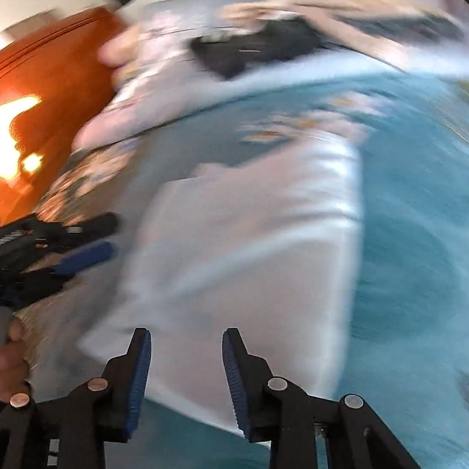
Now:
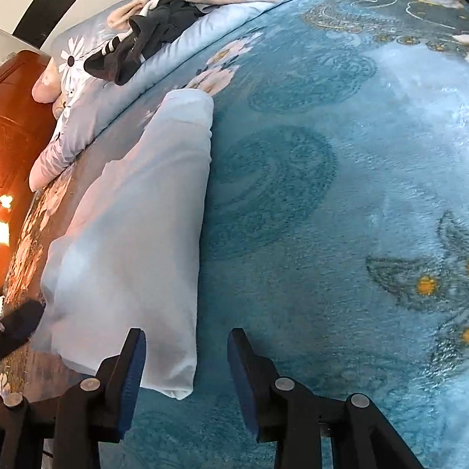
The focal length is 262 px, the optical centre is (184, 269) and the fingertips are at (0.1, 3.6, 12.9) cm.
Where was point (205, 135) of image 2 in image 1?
[356, 198]
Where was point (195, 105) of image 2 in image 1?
[349, 161]
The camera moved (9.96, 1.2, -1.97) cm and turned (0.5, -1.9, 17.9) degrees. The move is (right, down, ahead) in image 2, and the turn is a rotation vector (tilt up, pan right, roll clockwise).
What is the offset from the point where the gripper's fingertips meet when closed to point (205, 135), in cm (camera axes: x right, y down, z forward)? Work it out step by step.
Same point in image 1: (356, 198)
Lens distortion: too large to triangulate
Depth by eye ≈ 19.0 cm
Right of the camera ≈ 1.6 cm
Down from the camera ≈ -10.8 cm
Offset = (right, down, depth) - fingertips = (1.6, -10.8, 19.0) - (0.1, 3.6, 12.9) = (1.5, -14.4, 6.1) cm
Is that point where the fingertips would close? no
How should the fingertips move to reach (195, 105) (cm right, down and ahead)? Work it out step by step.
Same point in image 1: (349, 161)
Lens distortion: too large to triangulate
Depth by eye ≈ 19.6 cm
Right of the camera ≈ 0.9 cm
Down from the camera ≈ -14.4 cm
Offset = (right, down, depth) - fingertips = (0.9, -14.4, 19.6) - (0.1, 3.6, 12.9) = (0.8, -18.0, 6.7) cm
Is that point where the fingertips would close? no
